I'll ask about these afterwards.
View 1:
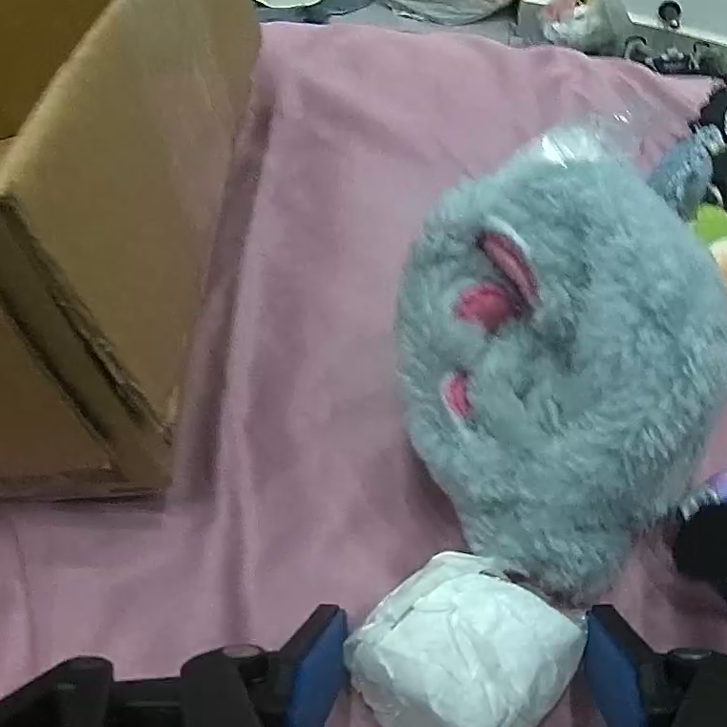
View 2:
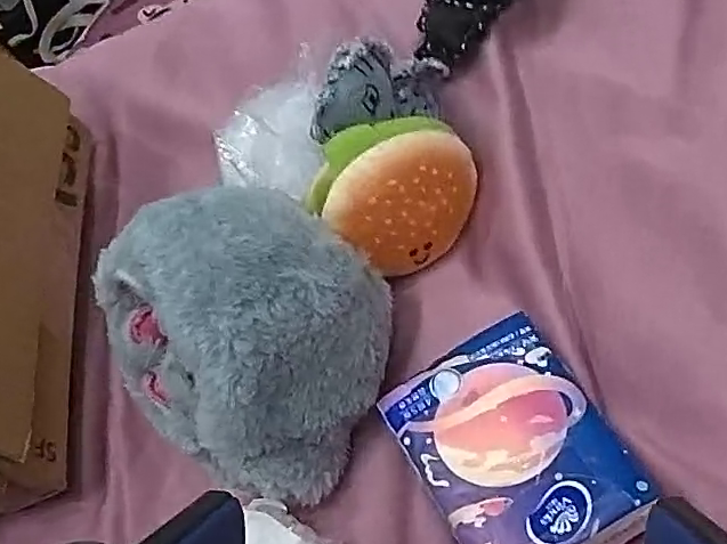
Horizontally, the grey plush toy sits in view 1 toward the right.
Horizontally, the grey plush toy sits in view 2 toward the left.
